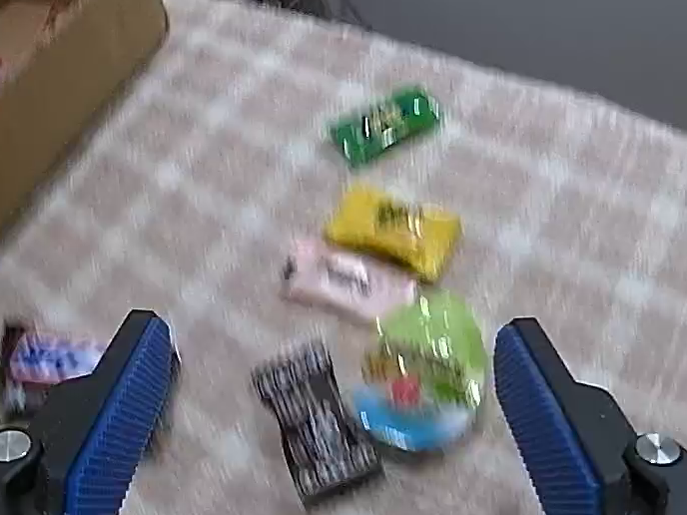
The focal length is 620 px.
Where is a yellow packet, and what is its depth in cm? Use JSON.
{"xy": [418, 237], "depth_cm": 22.0}
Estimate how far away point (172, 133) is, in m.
0.281
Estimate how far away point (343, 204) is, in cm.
24.0
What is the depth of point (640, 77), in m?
0.696
